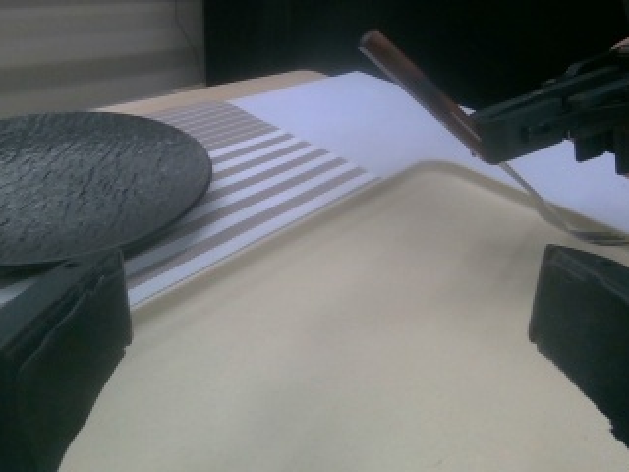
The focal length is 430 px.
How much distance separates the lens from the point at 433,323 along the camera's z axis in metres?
0.246

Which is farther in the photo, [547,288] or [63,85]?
[63,85]

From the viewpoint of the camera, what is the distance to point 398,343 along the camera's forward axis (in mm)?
231

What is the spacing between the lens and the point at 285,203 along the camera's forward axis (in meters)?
0.331

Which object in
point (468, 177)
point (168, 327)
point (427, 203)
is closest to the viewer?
point (168, 327)

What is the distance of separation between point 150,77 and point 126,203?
59.05 inches

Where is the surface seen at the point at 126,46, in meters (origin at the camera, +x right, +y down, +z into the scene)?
(-0.665, -0.673, 1.464)

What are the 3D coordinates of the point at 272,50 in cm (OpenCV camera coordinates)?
(-14.1, -61.4, 140.1)

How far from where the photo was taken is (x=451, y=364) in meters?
0.224

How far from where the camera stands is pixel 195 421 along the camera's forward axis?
0.585ft

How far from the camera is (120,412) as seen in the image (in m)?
0.176

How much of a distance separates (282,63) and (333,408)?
1366 mm

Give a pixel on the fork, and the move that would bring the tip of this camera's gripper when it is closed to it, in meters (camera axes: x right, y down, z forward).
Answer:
[460,118], offset (0.072, -0.067, 0.109)

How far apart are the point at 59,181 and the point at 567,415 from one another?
1.129ft

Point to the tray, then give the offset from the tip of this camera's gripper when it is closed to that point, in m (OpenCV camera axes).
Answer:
[343,325], offset (0.013, 0.041, 0.121)

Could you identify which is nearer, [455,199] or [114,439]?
[114,439]

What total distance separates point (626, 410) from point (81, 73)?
1668 mm

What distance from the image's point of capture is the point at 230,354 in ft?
0.683

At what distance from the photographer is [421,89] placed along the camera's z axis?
0.214 meters
